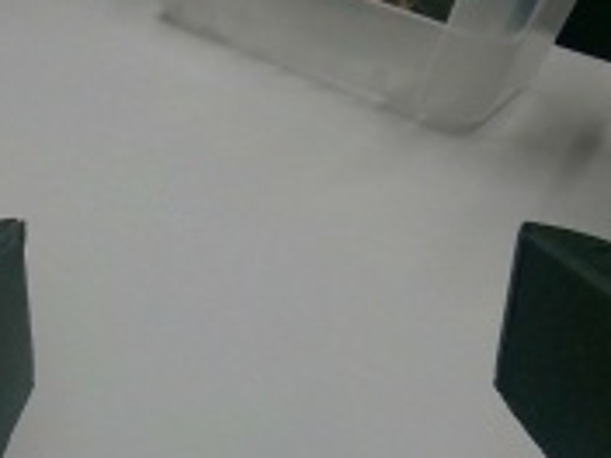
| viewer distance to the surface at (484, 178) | 15.0 inches |
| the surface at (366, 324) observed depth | 10.4 inches |
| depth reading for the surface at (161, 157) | 13.0 inches |
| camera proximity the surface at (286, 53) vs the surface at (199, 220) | The surface at (199, 220) |
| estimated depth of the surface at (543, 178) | 15.6 inches |
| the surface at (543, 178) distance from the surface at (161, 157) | 7.6 inches |
